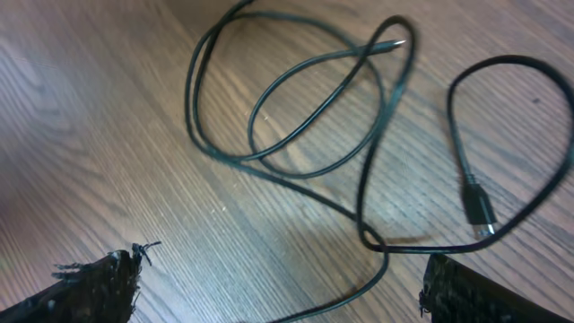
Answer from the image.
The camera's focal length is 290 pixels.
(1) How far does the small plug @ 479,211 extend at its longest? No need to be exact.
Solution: It comes to about 0.05 m.
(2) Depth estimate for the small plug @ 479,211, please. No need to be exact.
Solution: The small plug @ 479,211 sits about 0.21 m away.
